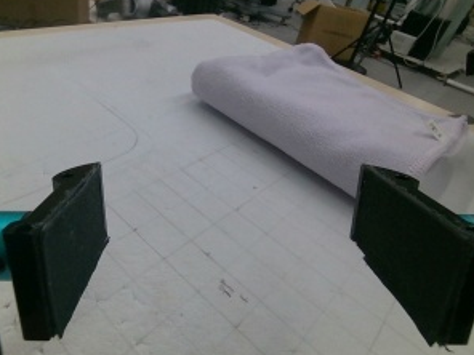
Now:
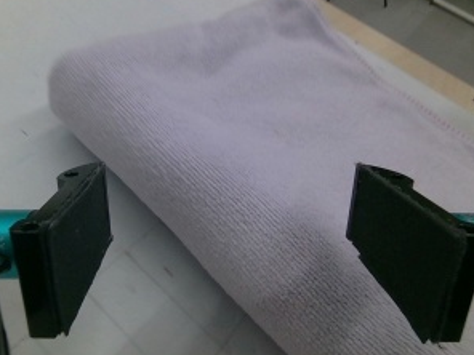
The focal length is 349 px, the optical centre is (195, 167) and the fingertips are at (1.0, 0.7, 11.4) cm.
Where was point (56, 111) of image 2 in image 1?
[195, 89]
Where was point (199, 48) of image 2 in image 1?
[260, 64]
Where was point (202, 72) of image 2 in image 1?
[263, 74]
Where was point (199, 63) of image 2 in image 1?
[261, 70]
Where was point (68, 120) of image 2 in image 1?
[200, 93]
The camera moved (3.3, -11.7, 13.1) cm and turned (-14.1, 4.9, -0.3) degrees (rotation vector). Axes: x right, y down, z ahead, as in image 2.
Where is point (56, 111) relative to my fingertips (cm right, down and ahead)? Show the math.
Match in image 1: (195, 89)
Lens distortion: small
Corrected for the turn = (195, 89) rotated by (14.1, -4.9, 0.3) degrees = (164, -9)
Disparity in y = -9 - 111 = -120 px
Pixels from centre = -9 - 167 = -176 px
Depth = (focal length · move down - pixels from centre · move ahead) / disparity = (349 · (-11.7) - (-176) · 13.1) / (-120) = (-4083.3 - (-2305.6)) / (-120) = -1777.7 / (-120) = 14.8 cm
Right of the camera = (x - centre x) · depth / focal length = (56 - 195) · 14.8 / 349 = -5.9 cm
Down from the camera = (y - centre y) · depth / focal length = (111 - 167) · 14.8 / 349 = -2.4 cm
Offset = (right, down, depth) - fingertips = (-5.9, -2.4, 14.8) - (1.0, 0.7, 11.4) = (-6.9, -3.1, 3.4) cm
Between the fingers? no
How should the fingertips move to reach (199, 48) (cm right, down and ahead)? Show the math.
Match in image 1: (260, 64)
Lens distortion: small
Corrected for the turn = (260, 64) rotated by (14.1, -4.9, 0.3) degrees = (236, -36)
Disparity in y = -36 - 48 = -84 px
Pixels from centre = -36 - 167 = -203 px
Depth = (focal length · move down - pixels from centre · move ahead) / disparity = (349 · (-11.7) - (-203) · 13.1) / (-84) = (-4083.3 - (-2659.3)) / (-84) = -1424 / (-84) = 17.0 cm
Right of the camera = (x - centre x) · depth / focal length = (199 - 195) · 17.0 / 349 = 0.2 cm
Down from the camera = (y - centre y) · depth / focal length = (48 - 167) · 17.0 / 349 = -5.8 cm
Offset = (right, down, depth) - fingertips = (0.2, -5.8, 17.0) - (1.0, 0.7, 11.4) = (-0.8, -6.5, 5.6) cm
Between the fingers? no
